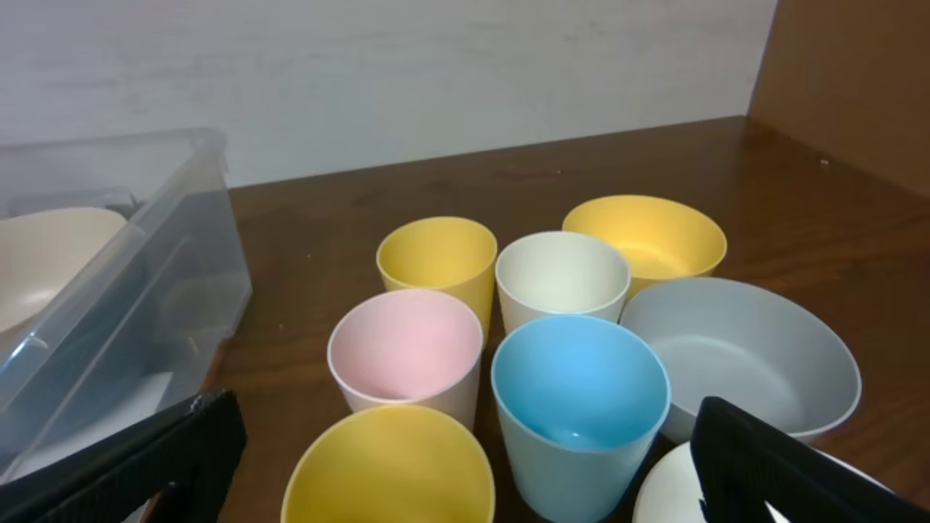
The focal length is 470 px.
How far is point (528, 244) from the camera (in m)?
0.298
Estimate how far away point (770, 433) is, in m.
0.073
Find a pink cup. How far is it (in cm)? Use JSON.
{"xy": [409, 339], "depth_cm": 27.5}
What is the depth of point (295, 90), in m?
0.540
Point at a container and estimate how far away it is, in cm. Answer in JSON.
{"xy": [108, 356], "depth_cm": 22.7}
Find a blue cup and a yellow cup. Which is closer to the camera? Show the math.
Blue cup: at (579, 378), depth ≈ 25.2 cm
Yellow cup: at (395, 467), depth ≈ 21.1 cm
Depths: 21.1 < 25.2
Answer: yellow cup
